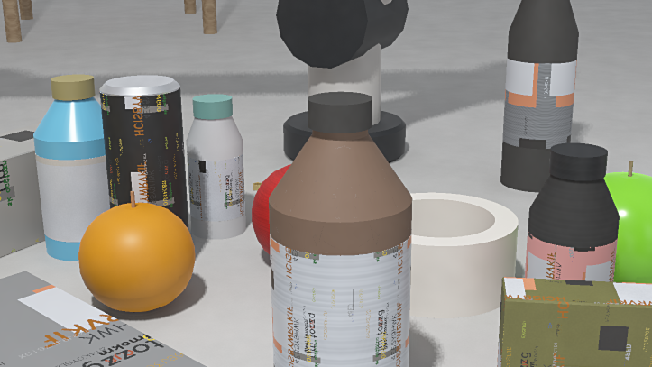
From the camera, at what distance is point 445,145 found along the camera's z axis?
37.20 inches

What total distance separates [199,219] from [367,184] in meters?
0.31

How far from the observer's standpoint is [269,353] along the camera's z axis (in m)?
0.51

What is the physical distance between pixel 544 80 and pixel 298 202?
421 mm

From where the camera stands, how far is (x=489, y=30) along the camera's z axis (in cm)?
181.4

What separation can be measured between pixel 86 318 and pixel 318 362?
14.4cm

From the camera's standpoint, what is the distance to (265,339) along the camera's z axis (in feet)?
1.72

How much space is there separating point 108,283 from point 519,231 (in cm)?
32.8

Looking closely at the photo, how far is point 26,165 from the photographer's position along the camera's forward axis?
65.7 centimetres

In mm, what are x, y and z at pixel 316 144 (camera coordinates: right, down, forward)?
(-4, -18, 405)

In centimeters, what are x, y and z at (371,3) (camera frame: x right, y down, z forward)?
(4.3, -16.7, 82.4)

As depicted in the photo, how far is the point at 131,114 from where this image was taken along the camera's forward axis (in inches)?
22.51

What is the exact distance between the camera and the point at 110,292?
20.96 inches

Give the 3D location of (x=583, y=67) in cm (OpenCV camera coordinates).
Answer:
(40.4, -18.3, 139.3)

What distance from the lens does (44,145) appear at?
2.040 feet

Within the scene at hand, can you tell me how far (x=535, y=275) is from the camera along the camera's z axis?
1.608ft

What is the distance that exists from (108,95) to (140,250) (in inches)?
4.40
